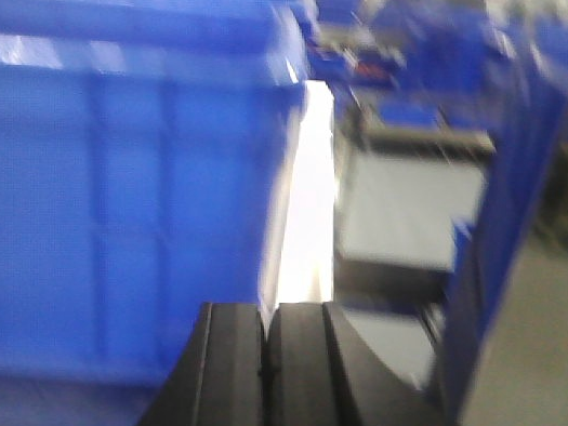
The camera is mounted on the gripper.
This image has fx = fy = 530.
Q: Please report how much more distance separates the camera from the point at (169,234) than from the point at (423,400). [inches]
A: 6.2 in
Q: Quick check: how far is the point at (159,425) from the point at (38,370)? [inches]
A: 7.9 in
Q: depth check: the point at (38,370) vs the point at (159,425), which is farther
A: the point at (38,370)
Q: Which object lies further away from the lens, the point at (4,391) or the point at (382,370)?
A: the point at (4,391)
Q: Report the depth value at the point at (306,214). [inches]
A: 19.3 in
